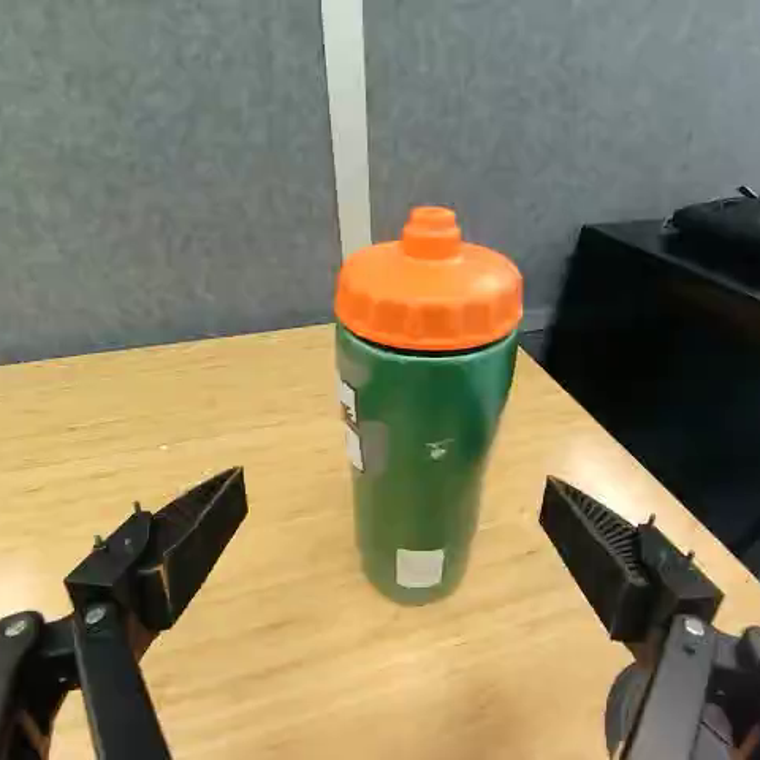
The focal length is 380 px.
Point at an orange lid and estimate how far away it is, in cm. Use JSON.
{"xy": [429, 301], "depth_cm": 11.1}
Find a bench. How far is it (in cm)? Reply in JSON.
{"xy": [15, 523], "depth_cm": 27.0}
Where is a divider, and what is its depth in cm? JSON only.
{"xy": [95, 174], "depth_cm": 38.2}
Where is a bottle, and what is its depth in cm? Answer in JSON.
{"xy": [423, 442], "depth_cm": 13.9}
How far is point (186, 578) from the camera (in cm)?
13.1
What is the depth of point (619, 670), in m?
0.200
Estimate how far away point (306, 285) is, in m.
0.520
